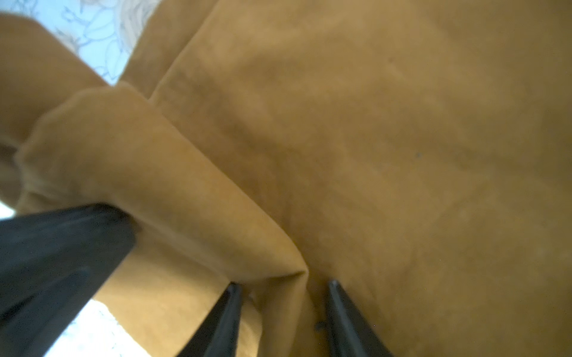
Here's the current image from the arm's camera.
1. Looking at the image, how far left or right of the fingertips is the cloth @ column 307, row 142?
Something like 1.0 centimetres right.
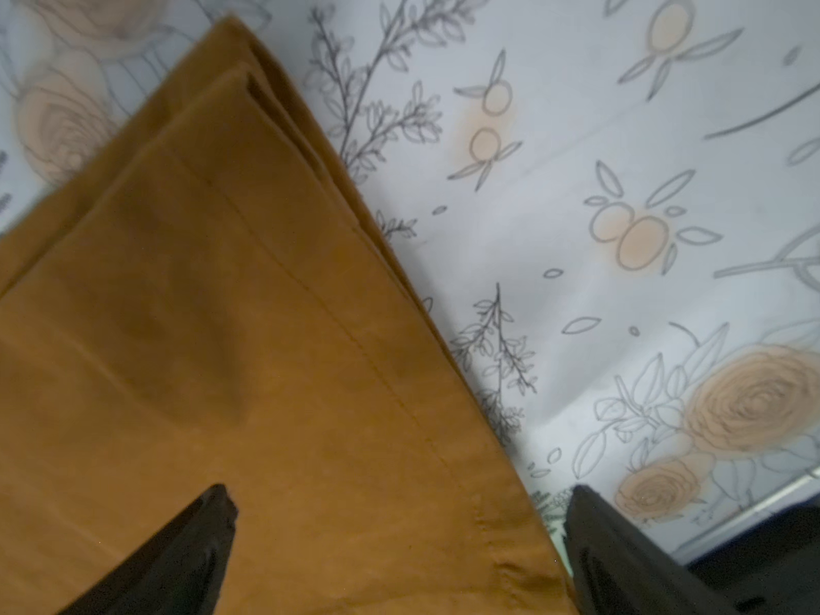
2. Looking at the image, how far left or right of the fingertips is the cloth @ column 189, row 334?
Something like 6.2 centimetres left.
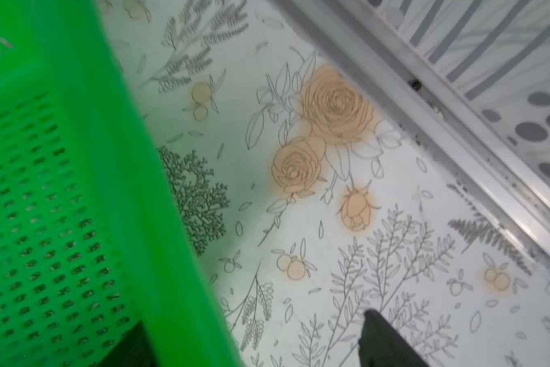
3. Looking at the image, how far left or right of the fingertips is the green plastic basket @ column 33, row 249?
Something like 12.3 centimetres left.
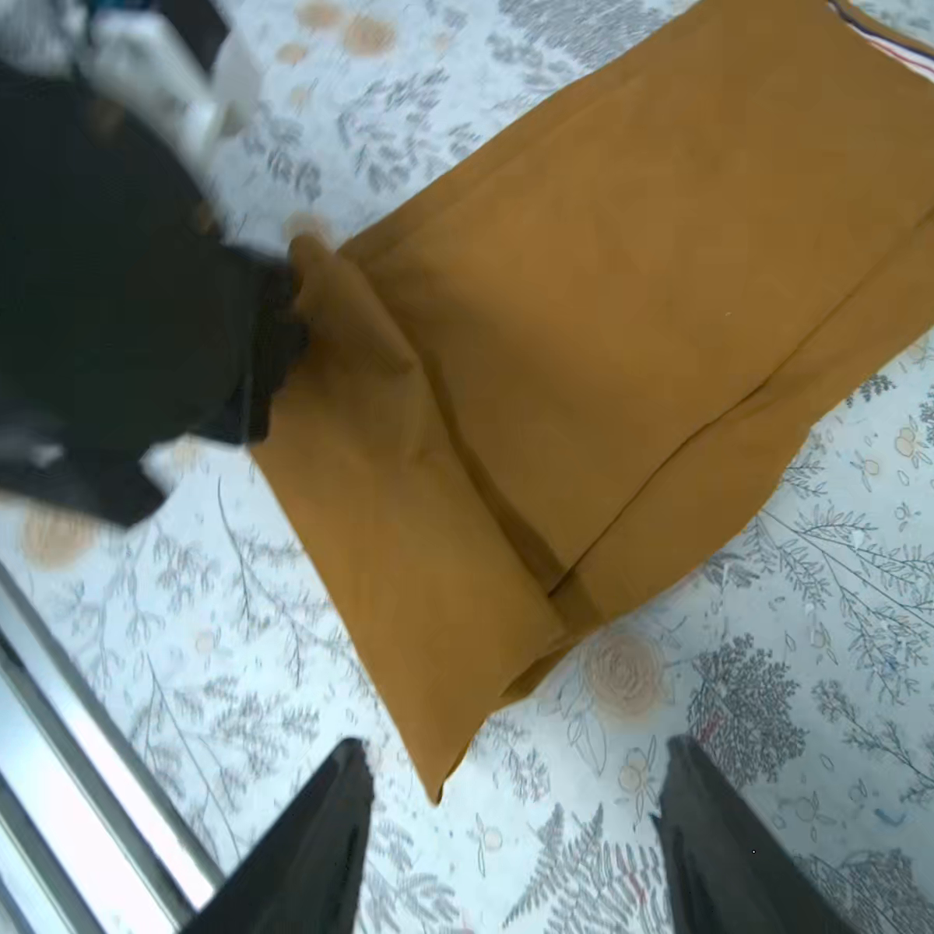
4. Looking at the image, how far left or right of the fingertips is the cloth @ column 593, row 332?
Something like 4.2 centimetres right.
